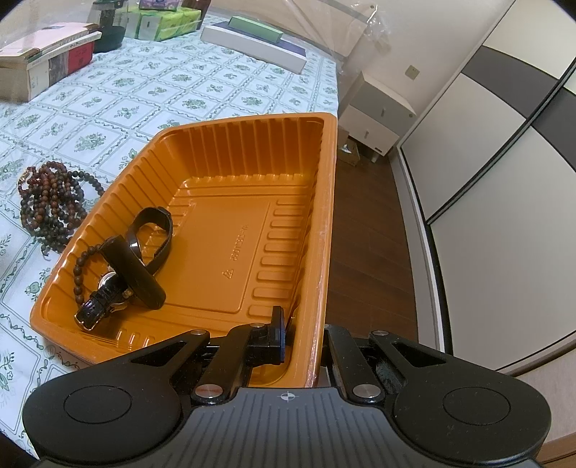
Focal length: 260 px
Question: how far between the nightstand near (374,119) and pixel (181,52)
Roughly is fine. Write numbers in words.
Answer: One hundred twenty-nine centimetres.

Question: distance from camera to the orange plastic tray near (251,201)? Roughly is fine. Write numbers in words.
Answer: Twenty-seven centimetres.

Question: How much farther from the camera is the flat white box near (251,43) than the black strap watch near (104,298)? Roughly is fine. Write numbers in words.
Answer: Fifty centimetres.

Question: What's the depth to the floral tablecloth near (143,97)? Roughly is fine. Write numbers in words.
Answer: Thirty-eight centimetres.

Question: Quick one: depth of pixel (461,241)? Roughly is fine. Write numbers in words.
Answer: One hundred four centimetres.

